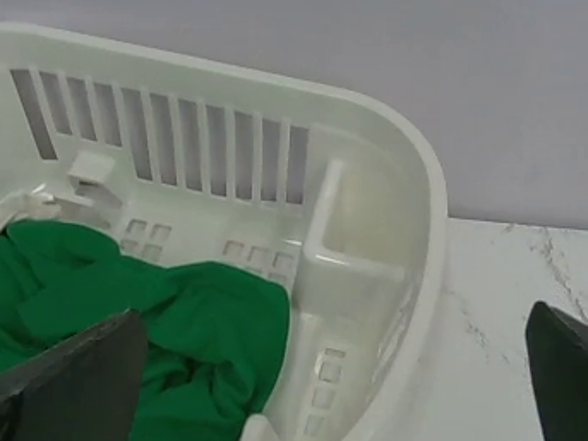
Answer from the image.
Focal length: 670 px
<question>Is the basket at [294, 181] left or right of the robot hand? Use a full sentence.</question>
<answer>Relative to the end effector, the basket at [294, 181] falls on the left.</answer>
<question>I want to know how far the cloth at [50, 278] is from the camera. (Unit: centimeters) Use a full sentence.</question>
<answer>As far as I can tell, the cloth at [50, 278] is 44.9 centimetres from the camera.</answer>
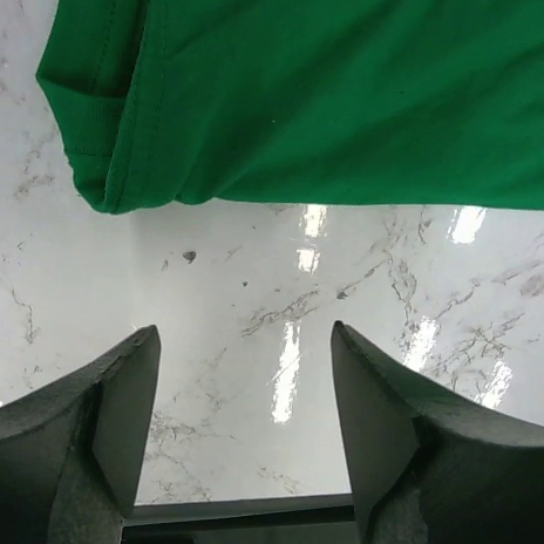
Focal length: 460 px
<question>Is the green shirt at [477, 101] left or right of the robot hand? Use a full sentence.</question>
<answer>Relative to the end effector, the green shirt at [477, 101] falls on the right.</answer>
<question>I want to know how far the green shirt at [477, 101] is from the camera. (Unit: centimeters) Use a full sentence.</question>
<answer>As far as I can tell, the green shirt at [477, 101] is 16.1 centimetres from the camera.</answer>
